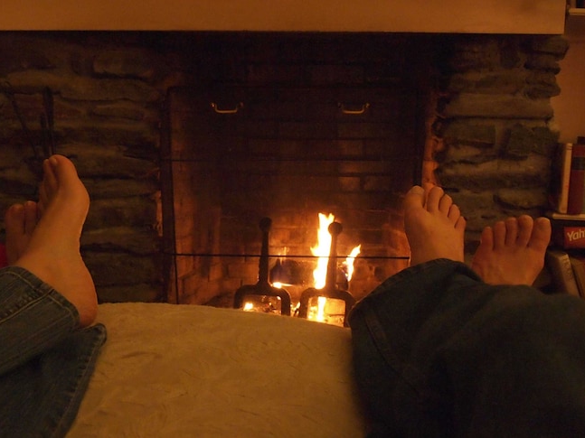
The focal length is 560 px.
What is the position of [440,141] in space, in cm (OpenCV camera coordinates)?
(43, -22, 164)

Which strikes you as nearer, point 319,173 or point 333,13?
point 333,13

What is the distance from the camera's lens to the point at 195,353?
0.76 m

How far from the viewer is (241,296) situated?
5.75 ft

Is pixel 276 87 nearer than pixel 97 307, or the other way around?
pixel 97 307

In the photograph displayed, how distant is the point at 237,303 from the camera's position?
1765mm

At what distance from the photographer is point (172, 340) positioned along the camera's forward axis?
0.80 m

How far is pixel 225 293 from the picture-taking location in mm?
1939

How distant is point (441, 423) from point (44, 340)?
46 cm

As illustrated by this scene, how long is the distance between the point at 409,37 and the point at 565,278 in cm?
80

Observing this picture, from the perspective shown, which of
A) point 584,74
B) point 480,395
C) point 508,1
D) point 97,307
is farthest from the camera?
point 584,74

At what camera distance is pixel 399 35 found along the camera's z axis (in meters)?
1.55

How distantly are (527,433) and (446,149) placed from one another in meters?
1.25

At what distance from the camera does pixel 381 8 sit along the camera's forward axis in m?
1.47

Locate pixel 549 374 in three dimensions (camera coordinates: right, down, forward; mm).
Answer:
(203, 123, 455)

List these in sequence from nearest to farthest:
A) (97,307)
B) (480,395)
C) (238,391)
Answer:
1. (480,395)
2. (238,391)
3. (97,307)

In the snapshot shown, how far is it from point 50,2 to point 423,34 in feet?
3.30

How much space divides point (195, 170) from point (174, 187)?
0.11m

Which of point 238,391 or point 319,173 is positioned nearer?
point 238,391

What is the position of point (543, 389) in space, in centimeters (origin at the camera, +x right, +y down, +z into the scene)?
(20, 13, 45)

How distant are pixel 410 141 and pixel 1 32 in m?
1.25

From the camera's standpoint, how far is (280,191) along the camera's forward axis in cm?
186

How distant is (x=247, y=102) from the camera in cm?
179
